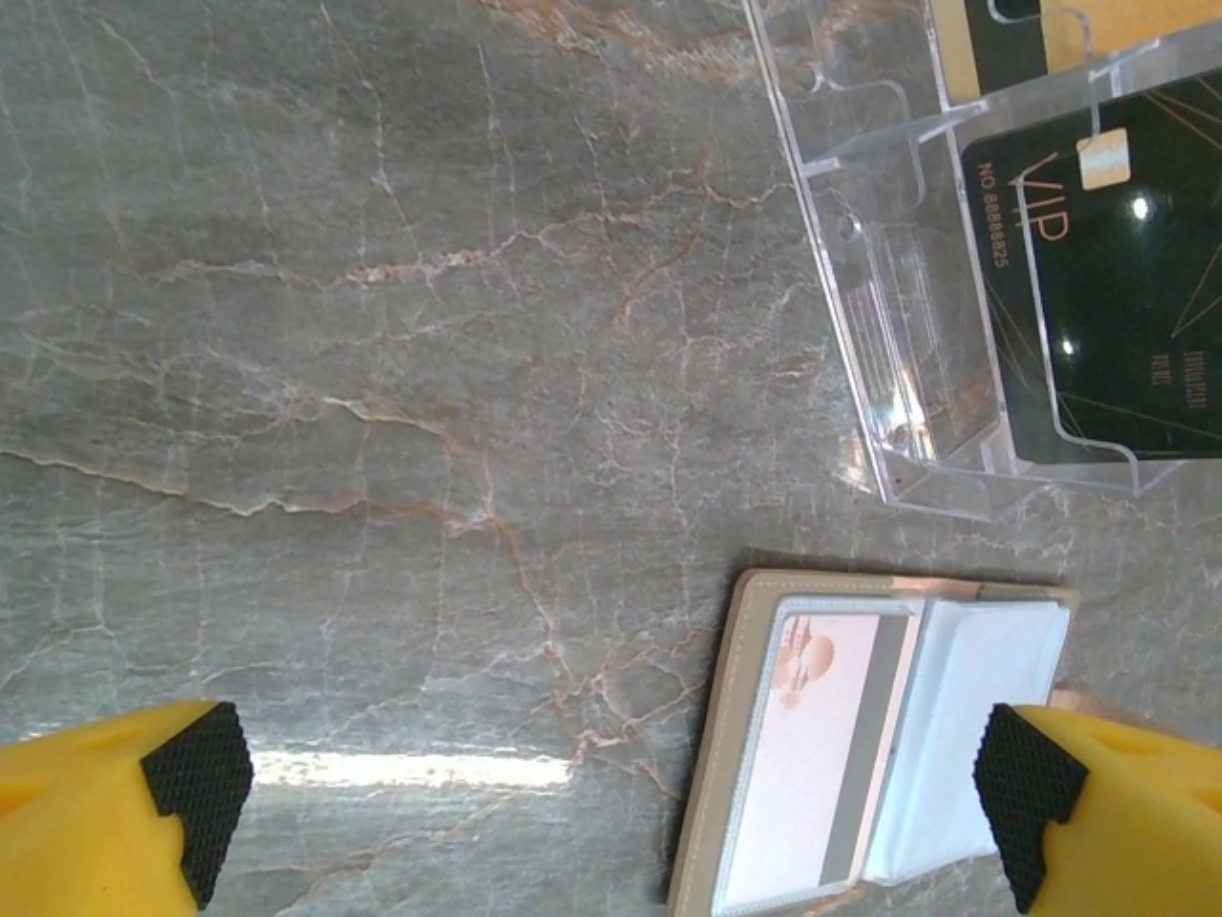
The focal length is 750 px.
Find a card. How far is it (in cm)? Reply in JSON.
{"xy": [1127, 199], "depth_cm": 15.9}
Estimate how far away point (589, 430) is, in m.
0.17
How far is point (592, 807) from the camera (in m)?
0.19
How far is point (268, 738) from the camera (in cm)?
14.9
